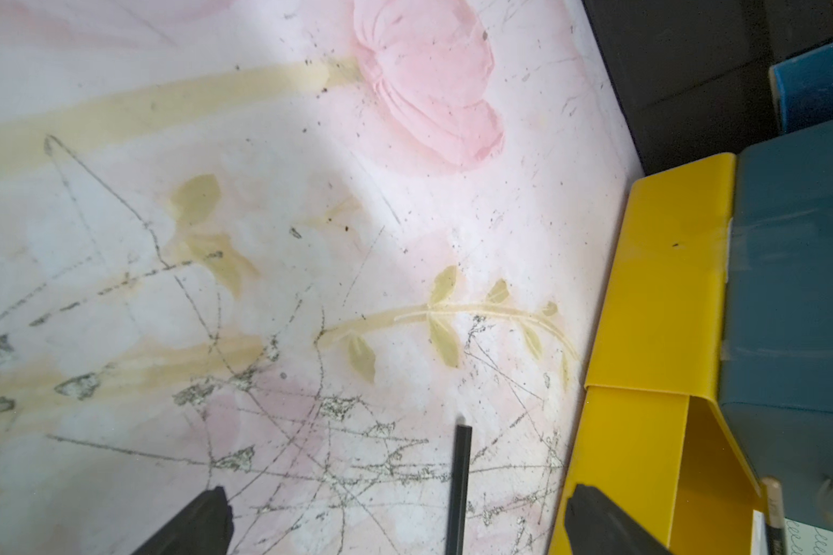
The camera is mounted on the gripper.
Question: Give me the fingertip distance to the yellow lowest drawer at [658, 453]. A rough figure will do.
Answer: around 19 cm

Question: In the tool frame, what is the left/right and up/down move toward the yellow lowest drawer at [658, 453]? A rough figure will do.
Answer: right: 15 cm and down: 8 cm

